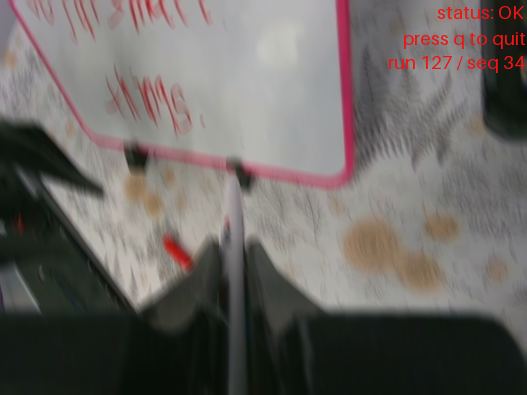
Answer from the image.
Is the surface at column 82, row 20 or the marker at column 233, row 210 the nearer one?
The marker at column 233, row 210.
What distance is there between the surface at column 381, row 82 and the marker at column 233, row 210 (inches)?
~8.7 inches.
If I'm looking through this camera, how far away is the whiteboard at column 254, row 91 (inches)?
~10.6 inches.
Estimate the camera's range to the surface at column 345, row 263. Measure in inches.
~12.4 inches.
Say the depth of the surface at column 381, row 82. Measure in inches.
~12.4 inches.
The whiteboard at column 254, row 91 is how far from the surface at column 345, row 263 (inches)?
~6.4 inches.
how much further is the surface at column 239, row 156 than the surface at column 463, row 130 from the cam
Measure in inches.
~1.8 inches.
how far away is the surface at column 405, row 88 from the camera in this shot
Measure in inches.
~12.0 inches.
